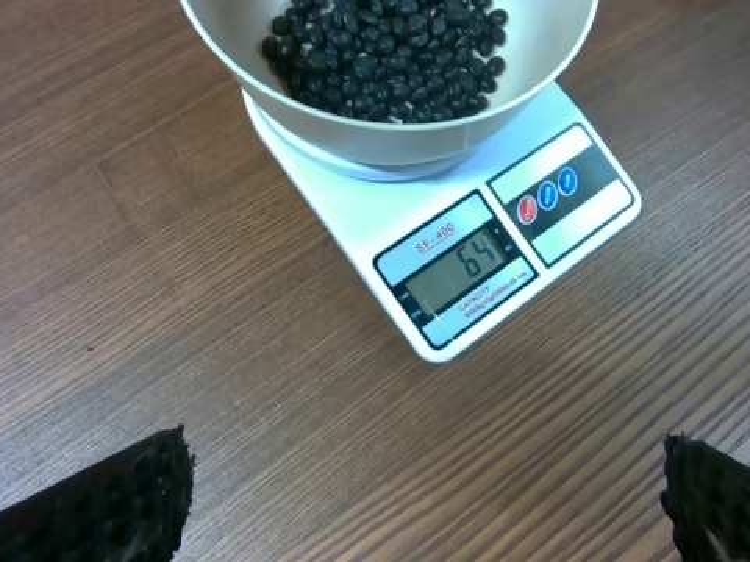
[INFO] sideways offset of the white scale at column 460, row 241 from fingertips: Right by 1.1 cm.
[INFO] forward gap from the jaw tips along the gripper's axis to the white bowl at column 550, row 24: 18.8 cm.
[INFO] the white bowl up/down from approach axis (gripper frame): Up by 7.7 cm.
[INFO] the white bowl left or right of hand: Right.
